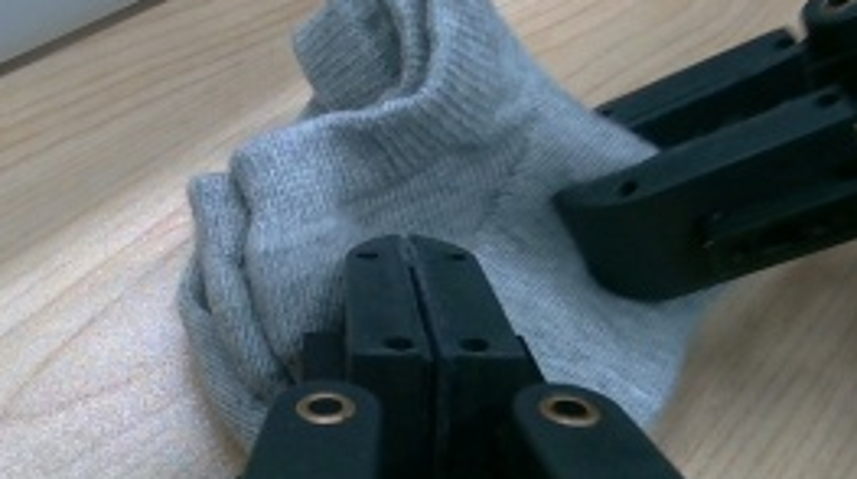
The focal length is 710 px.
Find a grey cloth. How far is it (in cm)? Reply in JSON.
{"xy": [435, 145], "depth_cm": 9.3}
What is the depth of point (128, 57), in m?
0.156
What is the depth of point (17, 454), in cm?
10.5
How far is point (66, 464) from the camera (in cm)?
10.5
